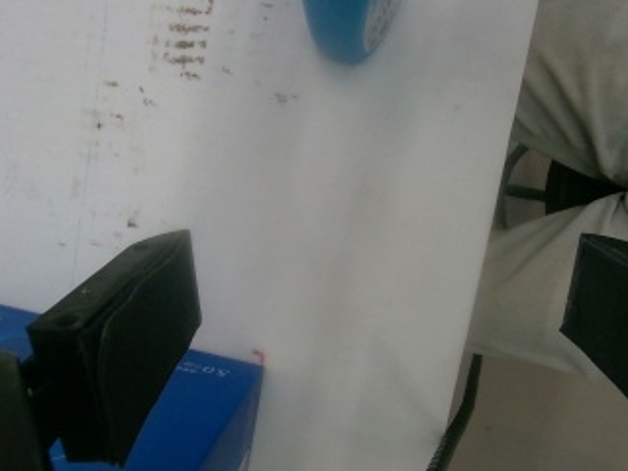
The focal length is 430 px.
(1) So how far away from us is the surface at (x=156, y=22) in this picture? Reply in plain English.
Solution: Looking through the camera, the surface at (x=156, y=22) is about 31.4 centimetres away.
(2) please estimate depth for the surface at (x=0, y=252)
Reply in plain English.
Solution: From the lens, the surface at (x=0, y=252) is about 34.1 centimetres away.
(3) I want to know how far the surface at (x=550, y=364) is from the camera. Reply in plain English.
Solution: The z-distance from the camera to the surface at (x=550, y=364) is 44.9 centimetres.
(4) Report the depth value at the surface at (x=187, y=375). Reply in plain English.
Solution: Looking through the camera, the surface at (x=187, y=375) is about 28.8 centimetres away.
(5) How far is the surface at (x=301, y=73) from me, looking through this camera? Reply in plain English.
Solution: The distance between the lens and the surface at (x=301, y=73) is 30.3 centimetres.
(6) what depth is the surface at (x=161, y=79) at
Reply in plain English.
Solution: The range from the camera to the surface at (x=161, y=79) is 31.6 centimetres.
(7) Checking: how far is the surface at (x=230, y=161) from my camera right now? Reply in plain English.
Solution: The camera sees the surface at (x=230, y=161) at a depth of 31.4 centimetres.
